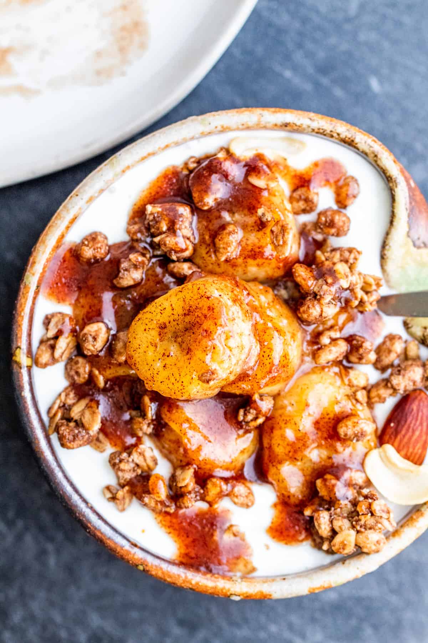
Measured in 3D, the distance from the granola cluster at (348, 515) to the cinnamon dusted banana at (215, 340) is 0.07 m.
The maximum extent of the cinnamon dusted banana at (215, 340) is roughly 0.05 m.
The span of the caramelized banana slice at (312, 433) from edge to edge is 0.03 m.
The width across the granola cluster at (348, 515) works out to 0.02 m.
